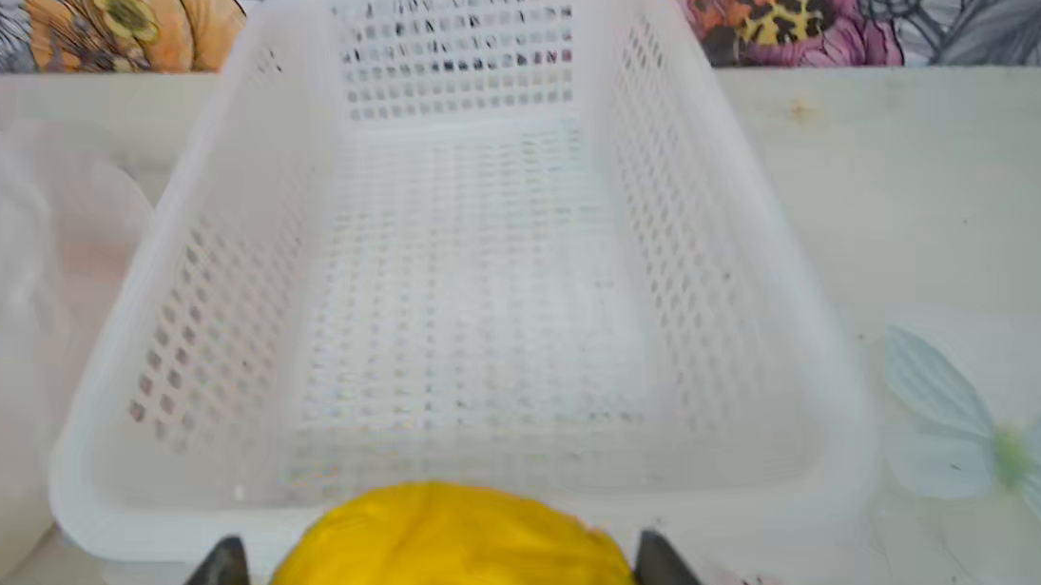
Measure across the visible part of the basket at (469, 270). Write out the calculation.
Physical span ≈ 26.4 cm
Edges: (124, 284), (795, 239)
Span in pixels = √((795 − 124)² + (284 − 239)²) = 673 px
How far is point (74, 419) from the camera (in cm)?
22.2
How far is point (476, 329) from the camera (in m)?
0.348
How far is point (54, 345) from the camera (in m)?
0.256
